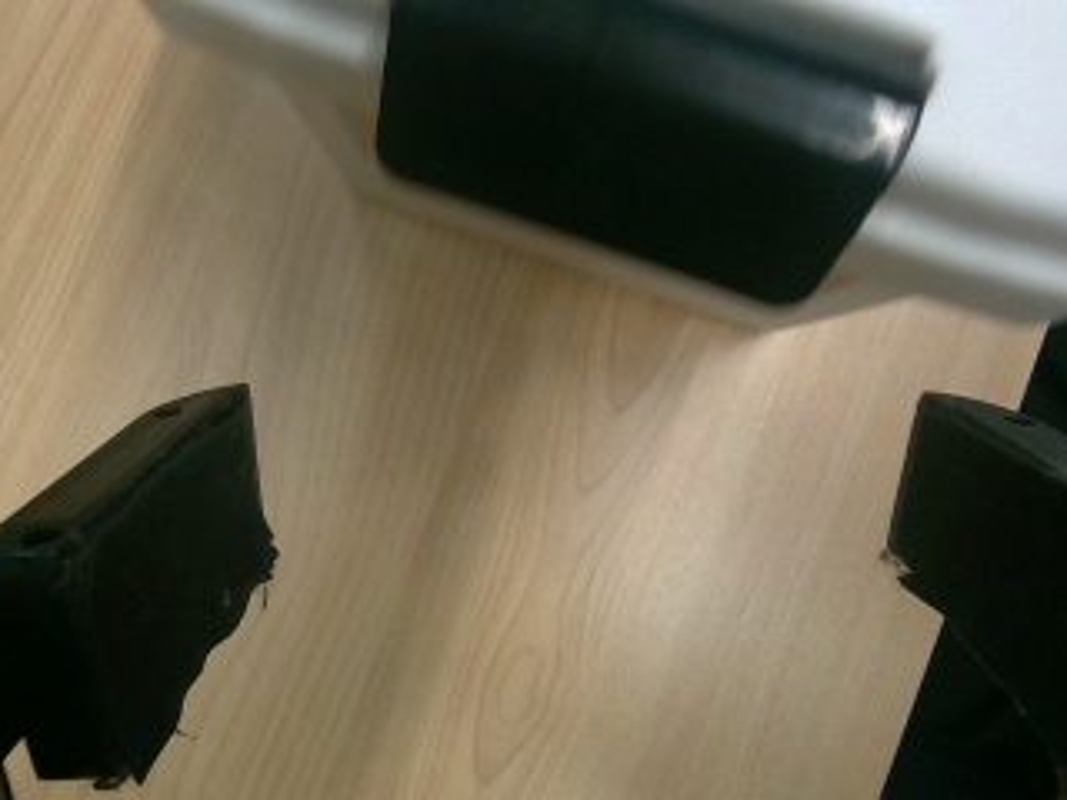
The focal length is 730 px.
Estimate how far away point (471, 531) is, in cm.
23.5
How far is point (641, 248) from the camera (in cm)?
10.9
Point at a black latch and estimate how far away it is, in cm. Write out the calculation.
Location: (638, 141)
Edges: (390, 42), (887, 184)
Size in the image = sqrt((887 - 390)**2 + (184 - 42)**2) = 517 px
True size ~ 6.8 cm
Depth = focal length * true size / size in the image = 730 * 6.8 / 517 = 9.6 cm
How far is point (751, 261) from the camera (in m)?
0.11
